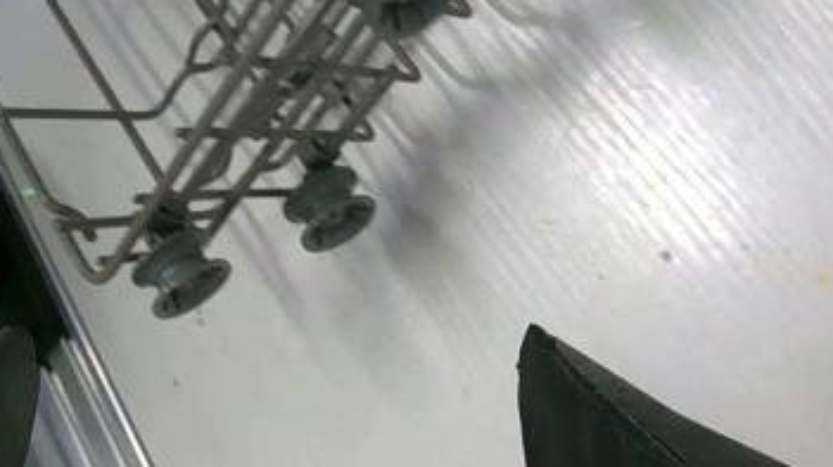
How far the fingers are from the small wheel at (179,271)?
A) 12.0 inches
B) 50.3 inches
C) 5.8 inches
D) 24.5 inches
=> C
